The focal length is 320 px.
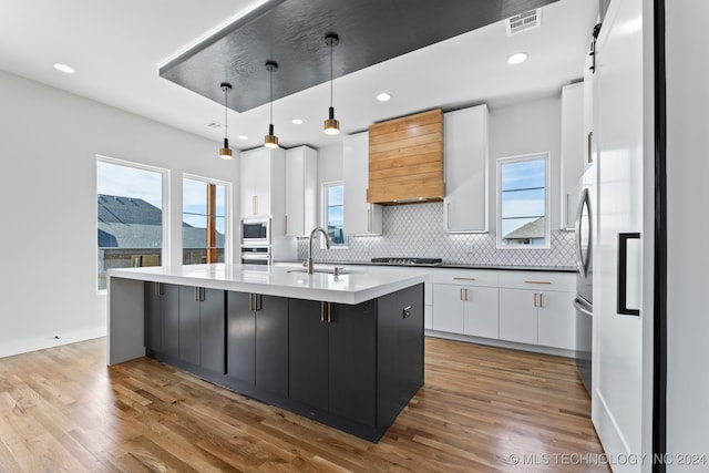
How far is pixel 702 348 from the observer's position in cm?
90

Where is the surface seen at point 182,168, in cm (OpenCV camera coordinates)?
(-264, -104, 484)

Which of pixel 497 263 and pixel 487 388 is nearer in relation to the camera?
pixel 487 388

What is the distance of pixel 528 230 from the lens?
3.88 m

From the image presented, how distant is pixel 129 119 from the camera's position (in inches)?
165

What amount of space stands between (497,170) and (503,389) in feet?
8.76

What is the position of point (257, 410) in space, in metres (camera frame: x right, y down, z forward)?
(-0.67, 1.20, 2.17)

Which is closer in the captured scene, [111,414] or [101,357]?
[111,414]

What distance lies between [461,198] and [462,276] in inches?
38.0

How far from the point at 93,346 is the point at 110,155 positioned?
2.32 meters

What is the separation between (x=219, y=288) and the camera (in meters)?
2.24

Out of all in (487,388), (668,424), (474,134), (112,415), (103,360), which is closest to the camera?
(668,424)

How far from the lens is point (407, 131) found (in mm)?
4172

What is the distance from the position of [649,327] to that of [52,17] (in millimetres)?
4118

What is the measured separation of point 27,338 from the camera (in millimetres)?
3312

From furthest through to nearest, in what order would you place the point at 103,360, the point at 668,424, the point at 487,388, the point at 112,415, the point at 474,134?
the point at 474,134 → the point at 103,360 → the point at 487,388 → the point at 112,415 → the point at 668,424

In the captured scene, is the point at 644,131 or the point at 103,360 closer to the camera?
the point at 644,131

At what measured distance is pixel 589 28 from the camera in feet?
8.10

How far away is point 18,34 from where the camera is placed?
2.64 meters

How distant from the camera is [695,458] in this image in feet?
3.01

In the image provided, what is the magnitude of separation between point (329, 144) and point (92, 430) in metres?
4.76

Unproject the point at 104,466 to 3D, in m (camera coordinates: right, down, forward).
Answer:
(-1.27, 1.17, 1.60)

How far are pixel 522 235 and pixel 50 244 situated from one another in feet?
18.0
